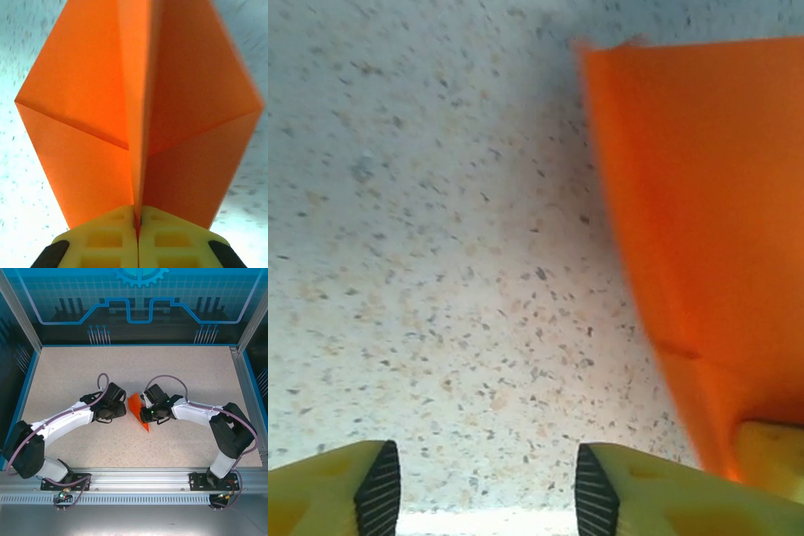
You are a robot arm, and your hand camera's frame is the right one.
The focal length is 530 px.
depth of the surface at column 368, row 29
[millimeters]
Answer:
171 mm
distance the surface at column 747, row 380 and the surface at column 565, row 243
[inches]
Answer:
3.0 in
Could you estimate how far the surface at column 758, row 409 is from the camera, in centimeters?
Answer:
17.4 cm
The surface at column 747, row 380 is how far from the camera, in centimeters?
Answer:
17.4 cm
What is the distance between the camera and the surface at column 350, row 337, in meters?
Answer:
0.173 m
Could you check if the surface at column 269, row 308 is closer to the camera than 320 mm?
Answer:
yep
